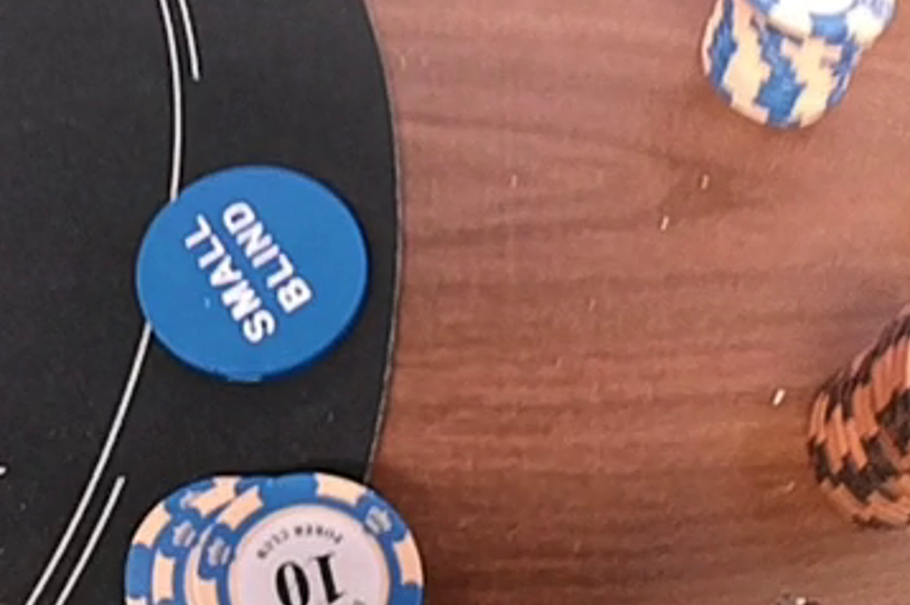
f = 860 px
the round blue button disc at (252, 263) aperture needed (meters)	0.05
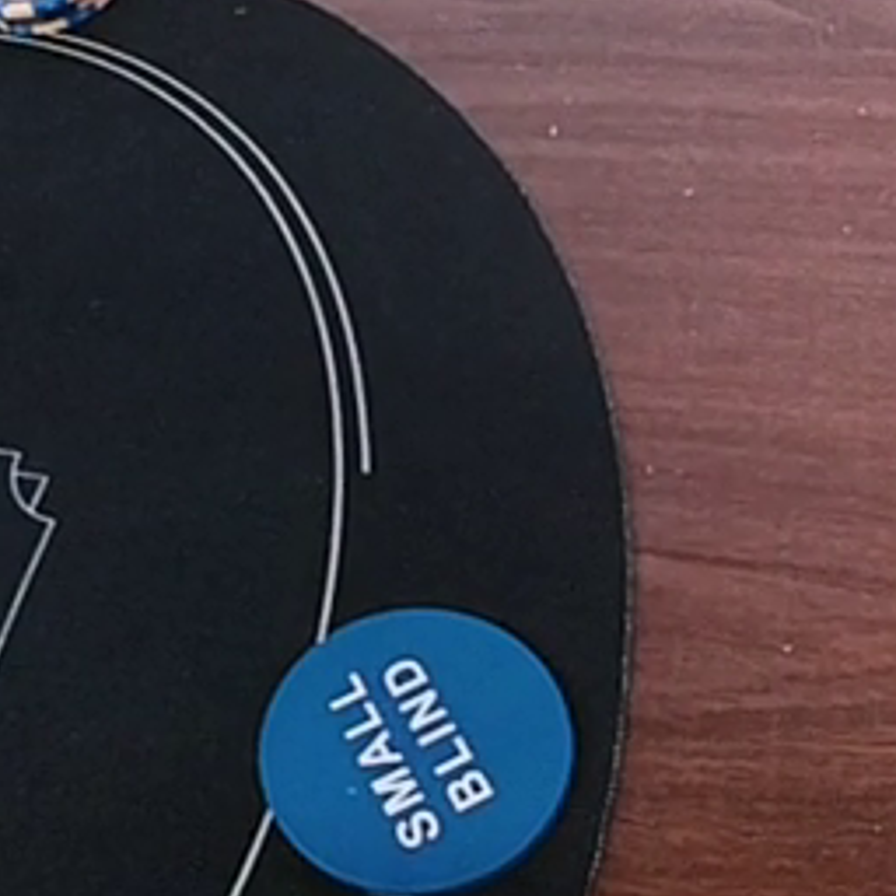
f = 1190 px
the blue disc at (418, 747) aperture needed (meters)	0.05
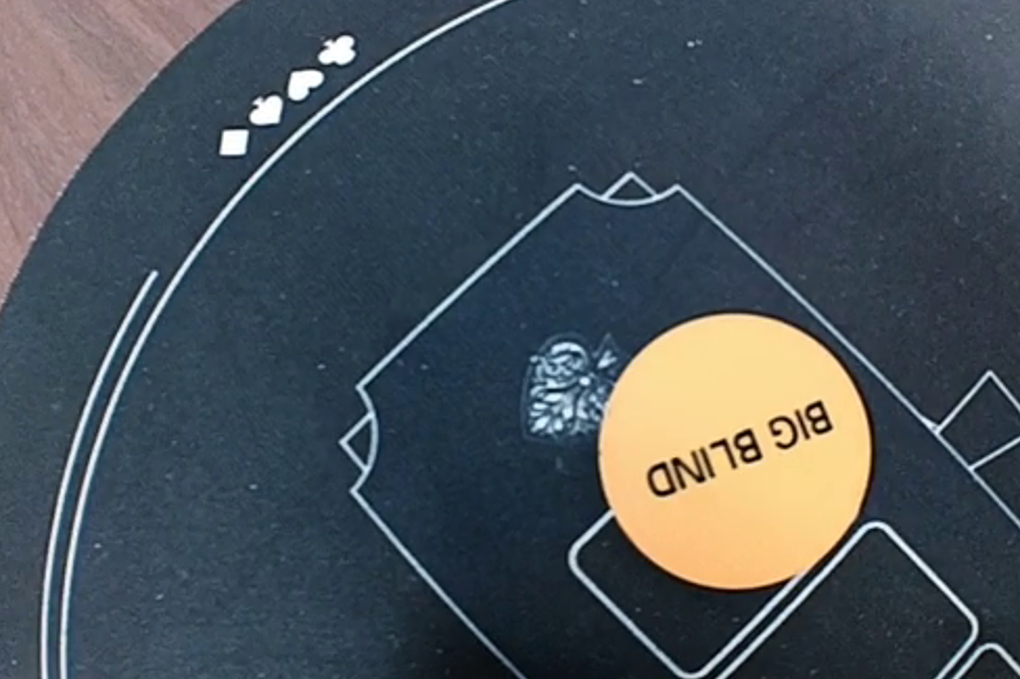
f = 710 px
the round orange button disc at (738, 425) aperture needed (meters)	0.05
